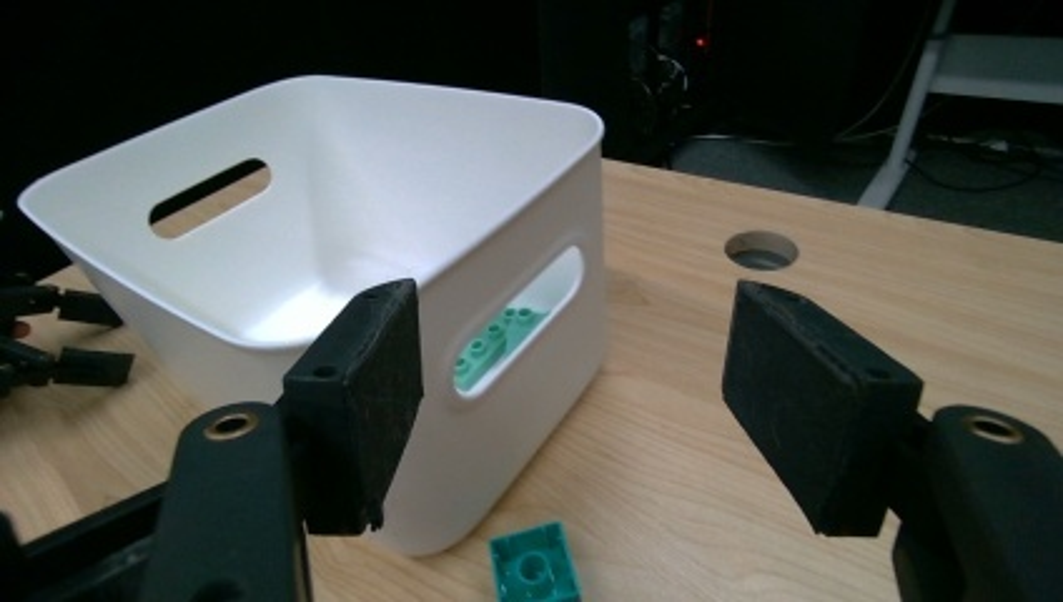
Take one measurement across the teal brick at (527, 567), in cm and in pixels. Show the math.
True size: about 3.1 cm
Endpoints: (495, 573), (569, 560)
Apparent size = sqrt((569 - 495)^2 + (573 - 560)^2) = 75 px
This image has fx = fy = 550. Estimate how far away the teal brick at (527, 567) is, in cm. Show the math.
Depth = focal length * true size / apparent size = 550 * 3.1 / 75 = 22.7 cm
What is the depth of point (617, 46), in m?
1.384
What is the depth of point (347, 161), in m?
0.386
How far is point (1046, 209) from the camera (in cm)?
139.1
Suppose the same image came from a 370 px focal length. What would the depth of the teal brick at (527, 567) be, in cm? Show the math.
Depth = focal length * true size / apparent size = 370 * 3.1 / 75 = 15.3 cm
